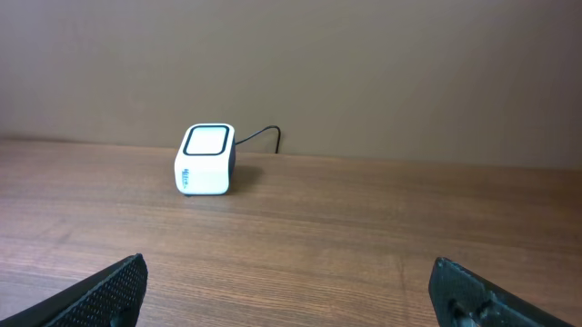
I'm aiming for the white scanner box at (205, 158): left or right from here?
left

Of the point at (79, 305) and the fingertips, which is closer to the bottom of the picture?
the point at (79, 305)

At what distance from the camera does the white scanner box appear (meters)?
0.481 m

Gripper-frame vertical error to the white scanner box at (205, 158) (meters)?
0.122 m down

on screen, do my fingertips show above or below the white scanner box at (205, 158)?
below

